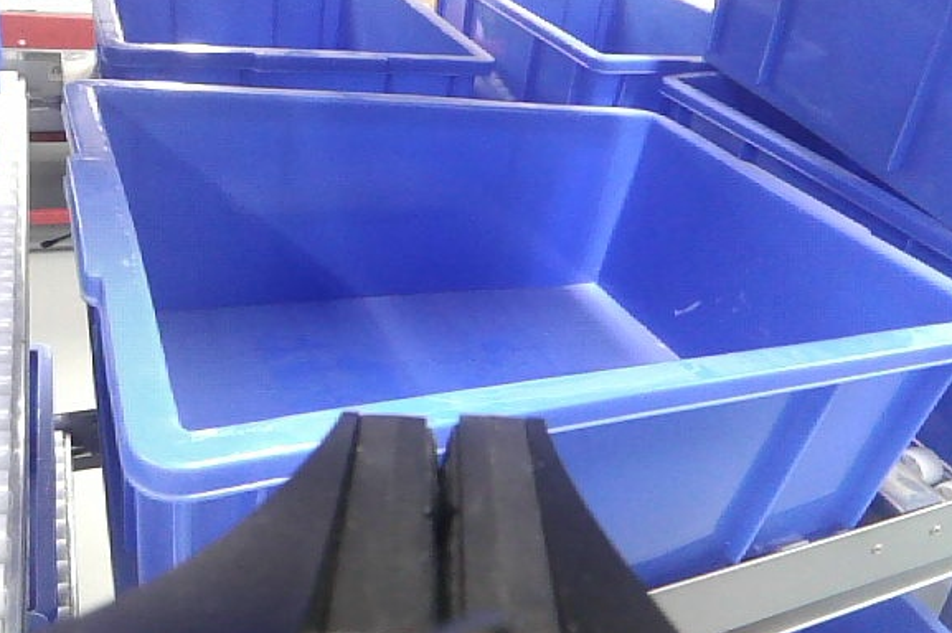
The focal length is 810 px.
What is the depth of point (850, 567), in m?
0.535
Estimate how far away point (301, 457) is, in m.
0.266
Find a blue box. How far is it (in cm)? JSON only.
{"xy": [187, 10], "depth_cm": 103.6}
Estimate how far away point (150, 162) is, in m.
0.527
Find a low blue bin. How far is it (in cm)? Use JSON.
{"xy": [558, 10], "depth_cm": 128.3}
